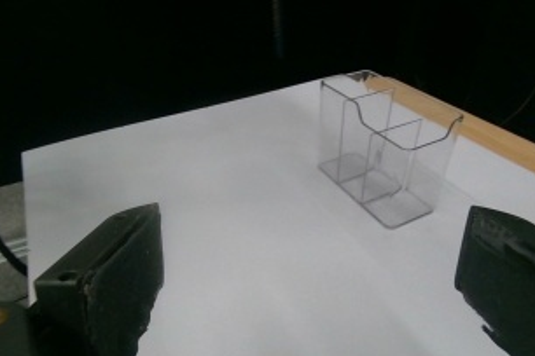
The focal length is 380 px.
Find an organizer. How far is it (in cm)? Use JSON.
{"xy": [366, 143], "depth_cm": 34.0}
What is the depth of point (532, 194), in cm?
38.7
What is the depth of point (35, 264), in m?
0.34
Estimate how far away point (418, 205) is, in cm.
35.1
